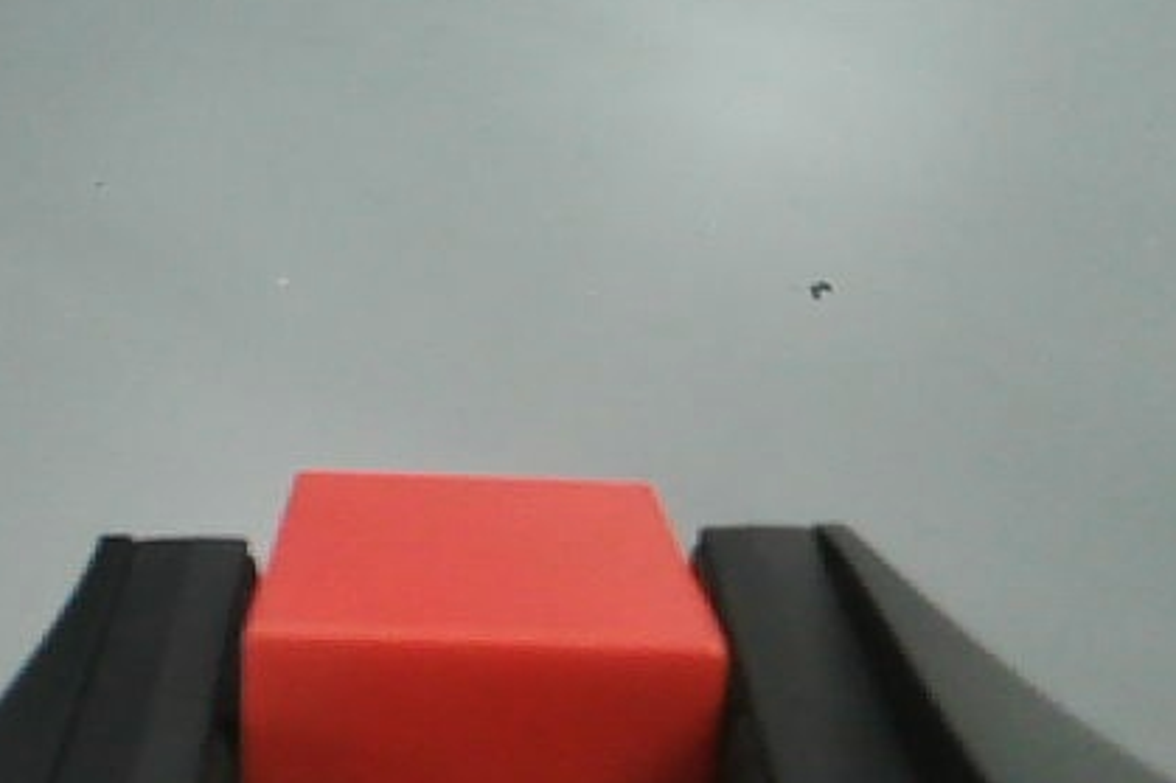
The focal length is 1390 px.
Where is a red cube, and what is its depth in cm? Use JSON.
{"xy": [484, 660], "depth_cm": 9.4}
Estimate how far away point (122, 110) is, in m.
1.473
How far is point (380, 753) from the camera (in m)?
0.095
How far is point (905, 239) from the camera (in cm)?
139.9
